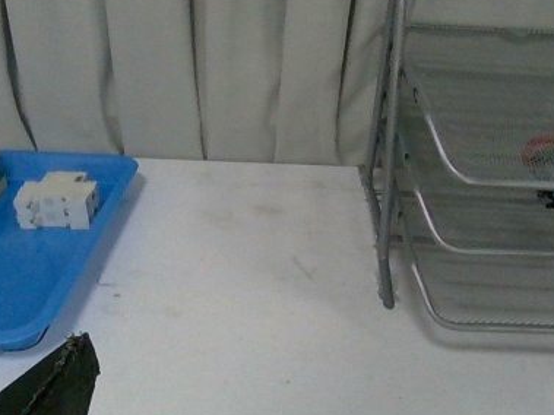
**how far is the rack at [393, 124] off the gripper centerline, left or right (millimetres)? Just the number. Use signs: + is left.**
-97

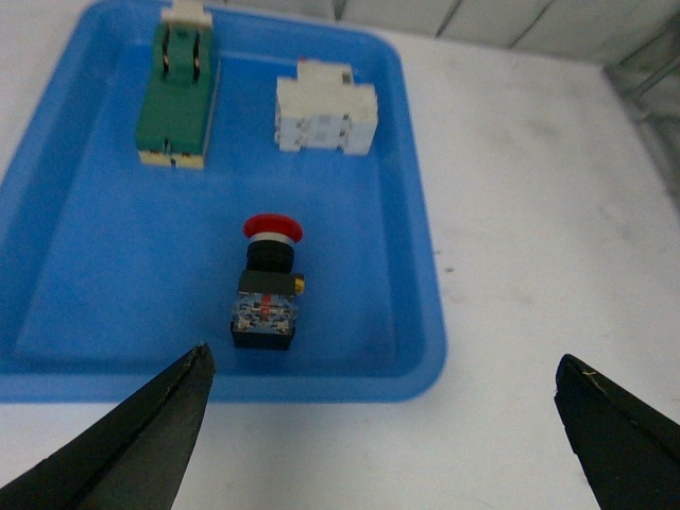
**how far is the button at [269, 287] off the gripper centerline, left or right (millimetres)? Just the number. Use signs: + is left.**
48

